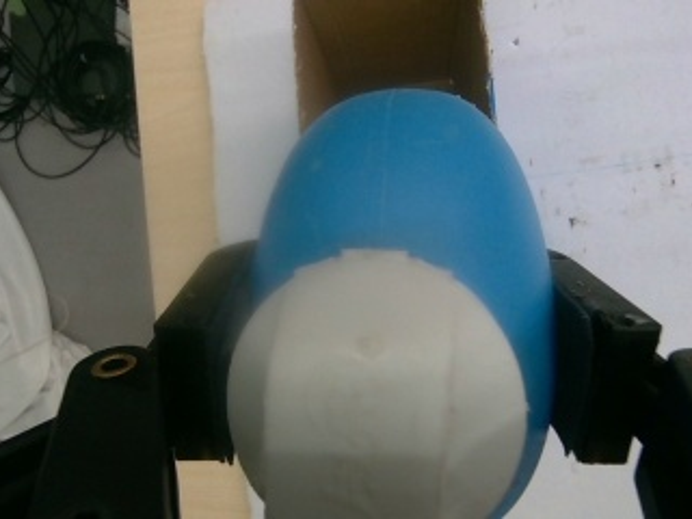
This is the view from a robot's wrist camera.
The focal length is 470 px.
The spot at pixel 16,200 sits 48.7 inches from the camera.
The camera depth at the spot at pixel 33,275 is 47.3 inches.
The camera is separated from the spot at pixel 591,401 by 3.1 inches.
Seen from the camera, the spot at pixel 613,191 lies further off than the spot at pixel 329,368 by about 12.3 inches.
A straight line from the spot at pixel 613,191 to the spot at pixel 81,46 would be 48.3 inches long.
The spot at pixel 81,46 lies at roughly 44.1 inches from the camera.
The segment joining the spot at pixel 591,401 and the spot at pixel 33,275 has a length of 55.6 inches.
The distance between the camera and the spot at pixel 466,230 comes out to 3.0 inches.
